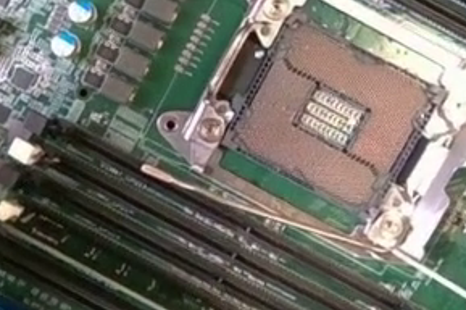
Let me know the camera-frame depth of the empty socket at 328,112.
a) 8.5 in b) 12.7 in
a) 8.5 in
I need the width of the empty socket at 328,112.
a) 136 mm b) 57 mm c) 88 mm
b) 57 mm
